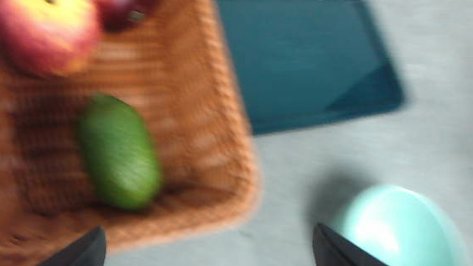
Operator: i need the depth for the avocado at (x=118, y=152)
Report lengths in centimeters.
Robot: 25.5 cm
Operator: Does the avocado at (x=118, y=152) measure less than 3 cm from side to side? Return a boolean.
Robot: false
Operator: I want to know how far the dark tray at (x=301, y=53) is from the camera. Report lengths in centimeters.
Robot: 42.0 cm
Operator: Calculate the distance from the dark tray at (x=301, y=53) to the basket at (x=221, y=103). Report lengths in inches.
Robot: 6.6 in
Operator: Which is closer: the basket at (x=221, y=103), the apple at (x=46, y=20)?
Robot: the apple
